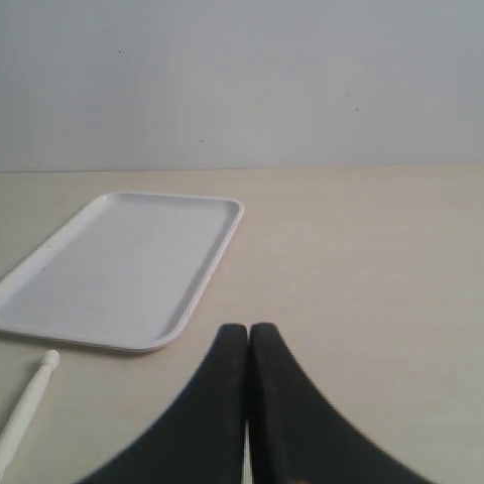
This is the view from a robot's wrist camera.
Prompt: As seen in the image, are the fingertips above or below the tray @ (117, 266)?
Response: below

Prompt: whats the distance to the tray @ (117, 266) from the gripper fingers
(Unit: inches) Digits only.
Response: 15.6

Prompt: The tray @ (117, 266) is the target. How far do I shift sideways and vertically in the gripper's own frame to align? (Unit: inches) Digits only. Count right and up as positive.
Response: -4.8, -5.6

